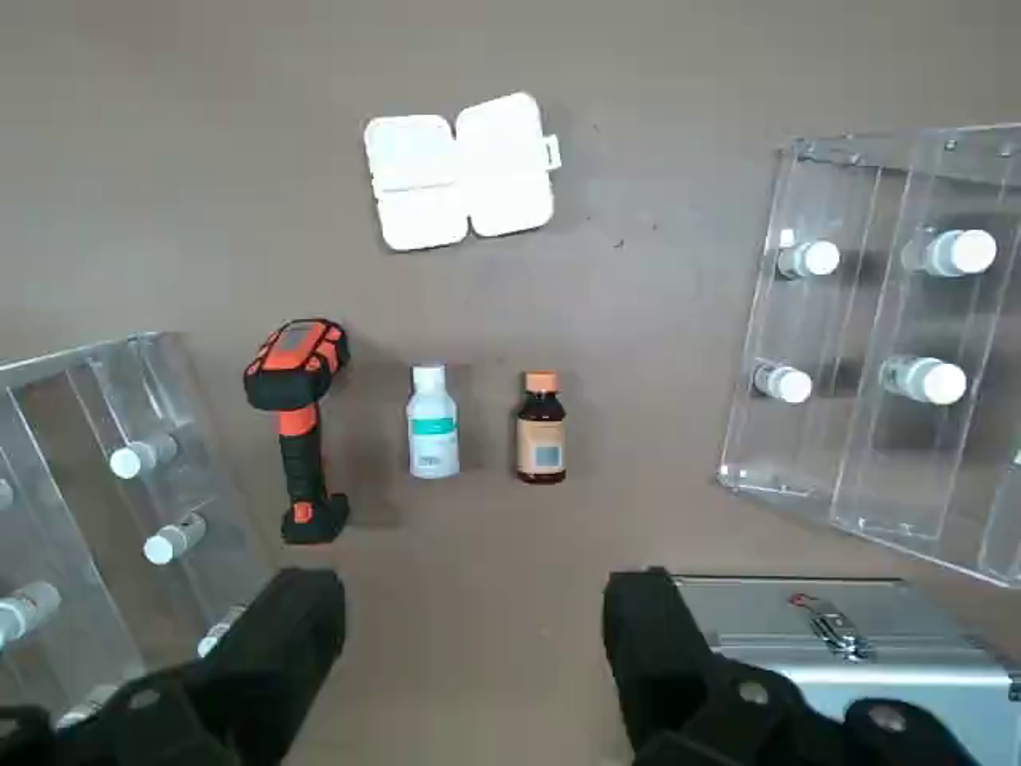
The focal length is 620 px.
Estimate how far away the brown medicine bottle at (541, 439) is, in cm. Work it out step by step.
Real size ≈ 9.8 cm
Opposite edges: (541, 372), (541, 482)
Size in the image = 482 - 372 = 110 px
Distance from the camera = focal length × real size / size in the image = 620 × 9.8 / 110 = 55.2 cm
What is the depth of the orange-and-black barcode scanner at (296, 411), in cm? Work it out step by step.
Real size ≈ 19.5 cm
Opposite edges: (296, 321), (296, 543)
Size in the image = 543 - 321 = 222 px
Distance from the camera = focal length × real size / size in the image = 620 × 19.5 / 222 = 54.5 cm
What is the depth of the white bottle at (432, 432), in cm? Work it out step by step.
Real size ≈ 9.9 cm
Opposite edges: (430, 365), (434, 477)
Size in the image = √((434 - 430)² + (477 - 365)²) = 112 px
Distance from the camera = focal length × real size / size in the image = 620 × 9.9 / 112 = 54.8 cm
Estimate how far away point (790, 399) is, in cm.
52.0
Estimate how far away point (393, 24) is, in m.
0.531
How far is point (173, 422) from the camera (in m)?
0.595
